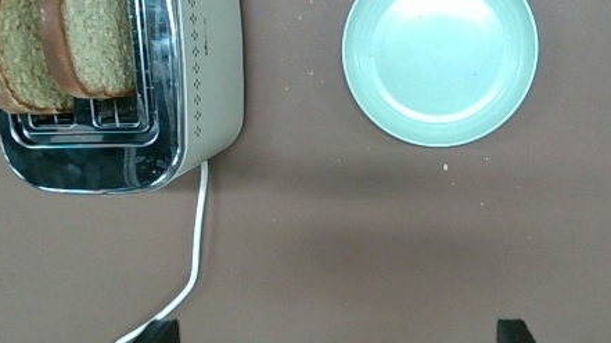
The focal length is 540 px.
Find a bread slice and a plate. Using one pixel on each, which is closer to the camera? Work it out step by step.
Bread slice: at (4, 14), depth: about 37.2 cm
Plate: at (439, 38), depth: about 56.3 cm
Comparison: 37.2 < 56.3
Answer: bread slice
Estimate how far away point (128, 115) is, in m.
0.424
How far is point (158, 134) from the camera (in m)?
0.415
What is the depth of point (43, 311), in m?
0.646
